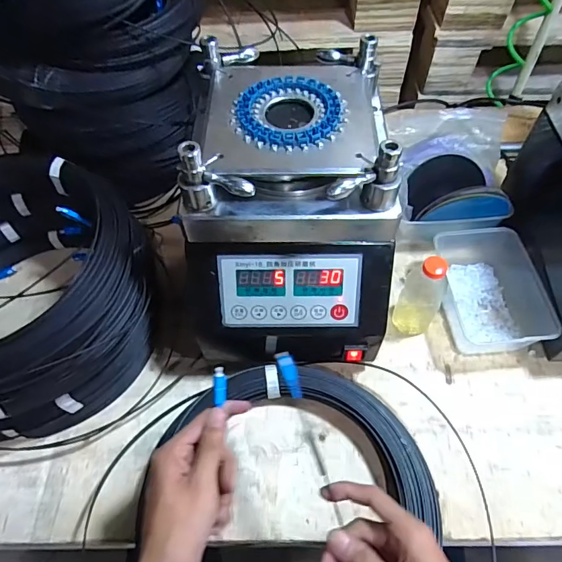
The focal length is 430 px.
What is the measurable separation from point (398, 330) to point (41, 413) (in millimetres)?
459

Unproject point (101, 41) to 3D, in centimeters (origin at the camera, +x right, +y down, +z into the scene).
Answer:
(-23.3, -31.1, 55.3)

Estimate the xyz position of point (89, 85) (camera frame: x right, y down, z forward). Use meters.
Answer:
(-0.261, -0.266, 0.579)

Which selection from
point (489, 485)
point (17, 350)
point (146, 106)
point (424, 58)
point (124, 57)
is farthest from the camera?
point (424, 58)

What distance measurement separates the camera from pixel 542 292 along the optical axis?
1.802 ft

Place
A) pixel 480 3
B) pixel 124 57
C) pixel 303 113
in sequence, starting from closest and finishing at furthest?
pixel 303 113
pixel 124 57
pixel 480 3

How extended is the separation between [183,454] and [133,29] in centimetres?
52.7

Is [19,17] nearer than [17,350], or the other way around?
[17,350]

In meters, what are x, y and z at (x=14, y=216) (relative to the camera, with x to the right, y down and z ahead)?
(-0.378, -0.091, 0.605)

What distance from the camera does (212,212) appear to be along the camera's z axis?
414 millimetres

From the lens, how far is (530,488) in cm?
49.1

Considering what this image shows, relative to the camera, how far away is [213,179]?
382 millimetres

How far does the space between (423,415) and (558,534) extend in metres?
0.18

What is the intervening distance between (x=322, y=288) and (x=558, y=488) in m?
0.36

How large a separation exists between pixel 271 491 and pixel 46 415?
0.27 meters

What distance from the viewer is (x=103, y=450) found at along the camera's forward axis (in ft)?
1.70

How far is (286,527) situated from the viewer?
0.47m

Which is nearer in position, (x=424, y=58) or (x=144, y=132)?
(x=144, y=132)

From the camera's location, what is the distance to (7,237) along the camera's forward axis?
0.62 meters

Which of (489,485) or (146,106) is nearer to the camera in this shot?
(489,485)

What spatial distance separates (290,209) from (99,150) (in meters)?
0.40

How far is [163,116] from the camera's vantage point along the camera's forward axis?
25.82 inches

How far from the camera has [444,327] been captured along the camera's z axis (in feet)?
1.96
